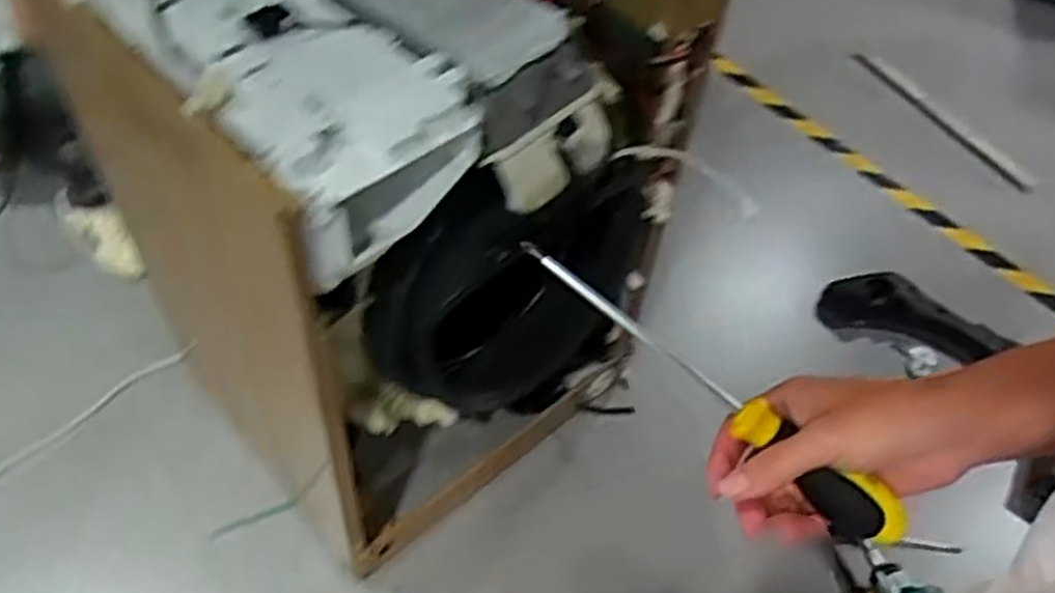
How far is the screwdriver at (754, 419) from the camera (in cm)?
44.7
